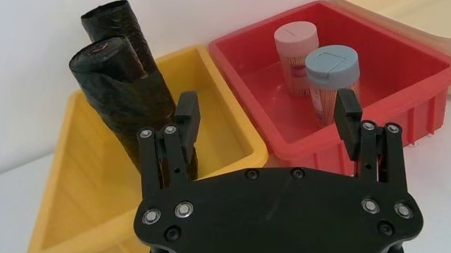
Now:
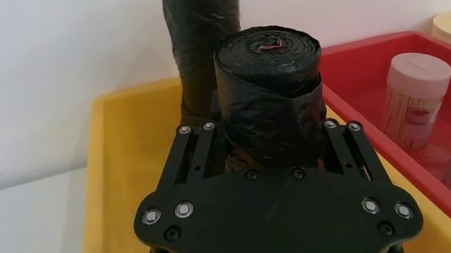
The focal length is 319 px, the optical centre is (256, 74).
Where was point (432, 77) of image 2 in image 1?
[299, 39]
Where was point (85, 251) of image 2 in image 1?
[47, 181]
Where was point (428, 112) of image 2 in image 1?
[304, 65]
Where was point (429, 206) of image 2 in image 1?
[248, 129]
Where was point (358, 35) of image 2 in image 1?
[266, 13]
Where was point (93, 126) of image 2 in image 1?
[64, 113]
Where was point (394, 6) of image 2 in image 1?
out of view
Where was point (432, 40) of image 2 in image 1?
[327, 6]
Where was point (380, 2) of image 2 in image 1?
out of view
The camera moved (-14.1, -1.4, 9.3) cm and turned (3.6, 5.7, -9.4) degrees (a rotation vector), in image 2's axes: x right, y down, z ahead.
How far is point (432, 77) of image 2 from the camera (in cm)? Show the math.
Same point in image 1: (299, 39)
Lens distortion: small
Corrected for the turn = (299, 39) rotated by (-3.6, -5.7, 9.4) degrees = (270, 64)
Disparity in x = 270 - 432 = -162 px
Pixels from centre = 270 - 256 = 14 px
Depth = (focal length × move right - pixels from centre × move ahead) / disparity = (319 × (-14.1) - 14 × 9.3) / (-162) = (-4497.9 - 130.2) / (-162) = -4628.1 / (-162) = 28.6 cm
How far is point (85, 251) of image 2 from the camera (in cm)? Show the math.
Same point in image 1: (47, 181)
Lens distortion: small
Corrected for the turn = (47, 181) rotated by (-3.6, -5.7, 9.4) degrees = (-25, 171)
Disparity in x = -25 - 85 = -110 px
Pixels from centre = -25 - 256 = -281 px
Depth = (focal length × move right - pixels from centre × move ahead) / disparity = (319 × (-14.1) - (-281) × 9.3) / (-110) = (-4497.9 - (-2613.3)) / (-110) = -1884.6 / (-110) = 17.1 cm
